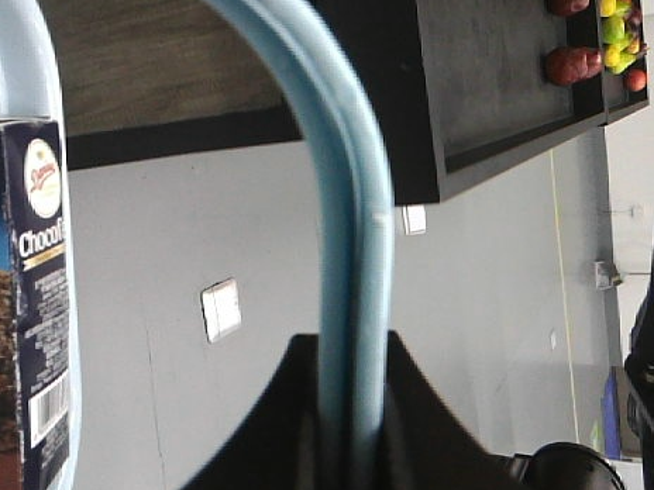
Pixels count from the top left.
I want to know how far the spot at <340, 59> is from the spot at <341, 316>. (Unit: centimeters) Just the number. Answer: 3
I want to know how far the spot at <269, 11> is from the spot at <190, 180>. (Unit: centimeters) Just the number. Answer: 157
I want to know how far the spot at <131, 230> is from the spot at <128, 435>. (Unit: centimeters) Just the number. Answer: 43
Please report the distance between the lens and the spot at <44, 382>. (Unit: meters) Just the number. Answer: 0.22
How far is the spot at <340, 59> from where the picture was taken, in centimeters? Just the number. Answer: 9
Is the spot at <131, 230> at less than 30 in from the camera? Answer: No.
